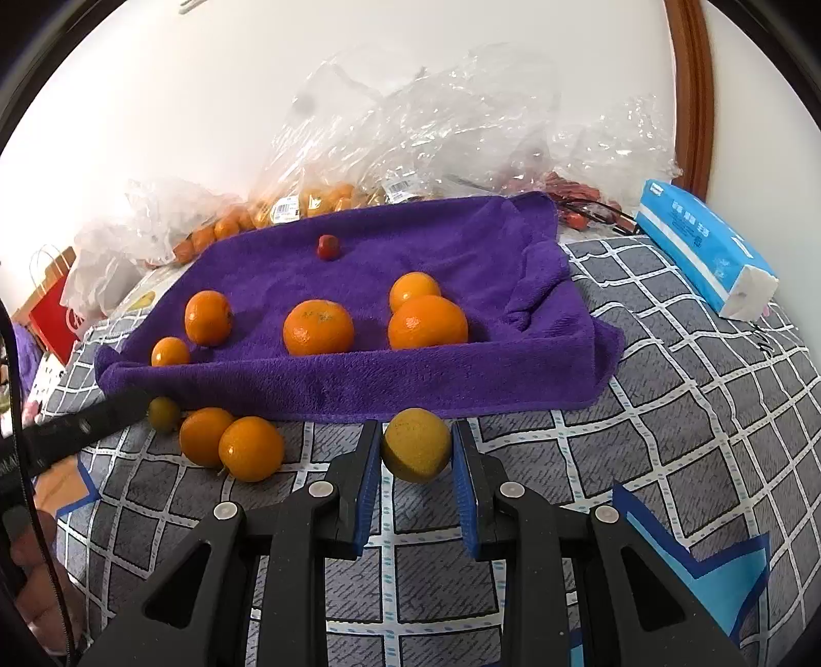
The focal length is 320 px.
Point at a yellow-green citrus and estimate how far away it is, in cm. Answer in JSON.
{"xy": [417, 452], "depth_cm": 10.3}
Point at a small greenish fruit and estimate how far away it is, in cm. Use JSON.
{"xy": [164, 413], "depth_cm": 14.8}
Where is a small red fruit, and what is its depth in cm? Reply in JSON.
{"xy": [327, 247], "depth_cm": 26.9}
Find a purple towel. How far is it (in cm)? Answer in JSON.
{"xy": [451, 257], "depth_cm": 25.2}
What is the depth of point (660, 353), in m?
0.15
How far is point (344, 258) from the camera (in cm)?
27.8
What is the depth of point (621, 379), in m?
0.15
